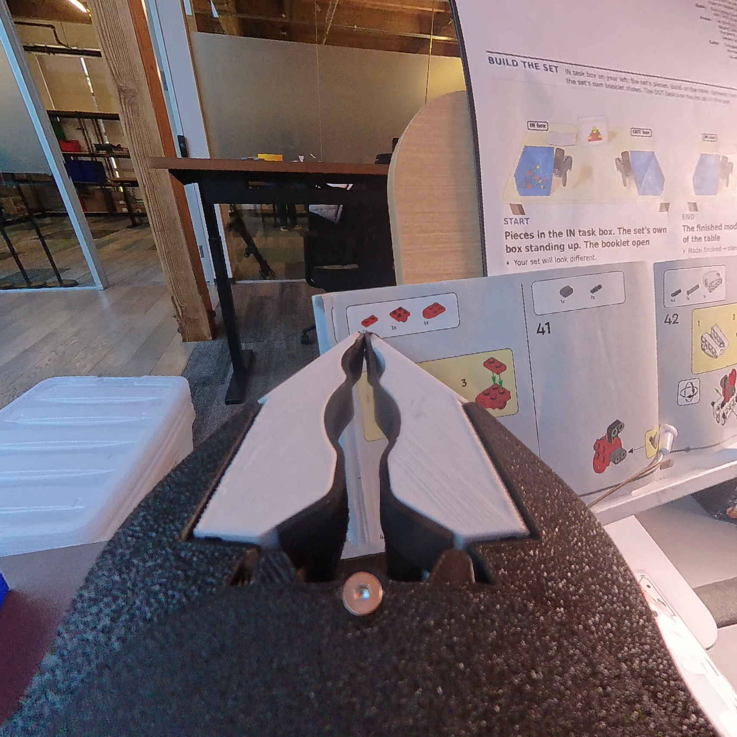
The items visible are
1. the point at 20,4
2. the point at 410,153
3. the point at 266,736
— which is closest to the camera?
the point at 266,736

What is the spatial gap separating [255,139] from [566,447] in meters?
3.56

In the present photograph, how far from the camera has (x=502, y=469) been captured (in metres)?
0.08

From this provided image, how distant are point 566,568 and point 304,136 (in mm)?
3619

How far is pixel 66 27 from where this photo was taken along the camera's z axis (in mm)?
3975

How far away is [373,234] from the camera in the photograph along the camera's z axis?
197.7 cm

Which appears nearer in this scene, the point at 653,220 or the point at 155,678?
the point at 155,678

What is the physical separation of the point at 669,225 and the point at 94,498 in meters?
0.93

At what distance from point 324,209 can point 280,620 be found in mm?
2243

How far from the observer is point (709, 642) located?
0.27 meters

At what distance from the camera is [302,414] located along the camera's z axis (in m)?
0.09

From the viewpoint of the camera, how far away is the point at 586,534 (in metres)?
0.06

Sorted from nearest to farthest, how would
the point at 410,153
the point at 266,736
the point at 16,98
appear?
the point at 266,736
the point at 410,153
the point at 16,98

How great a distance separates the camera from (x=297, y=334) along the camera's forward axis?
2448 mm

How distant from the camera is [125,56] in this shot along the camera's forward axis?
5.153ft

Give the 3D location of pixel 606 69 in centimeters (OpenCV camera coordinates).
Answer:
(13.3, -16.8, 19.5)

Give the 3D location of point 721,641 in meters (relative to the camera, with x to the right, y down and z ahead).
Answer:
(0.286, 0.221, 0.274)

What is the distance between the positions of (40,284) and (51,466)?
3560 millimetres

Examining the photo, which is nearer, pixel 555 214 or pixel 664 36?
pixel 555 214

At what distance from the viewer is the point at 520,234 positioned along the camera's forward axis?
7.05 inches

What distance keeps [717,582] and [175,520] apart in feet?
1.54

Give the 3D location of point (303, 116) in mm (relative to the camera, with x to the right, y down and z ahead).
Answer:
(-548, -2112, 2940)

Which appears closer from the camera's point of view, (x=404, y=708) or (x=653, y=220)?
(x=404, y=708)
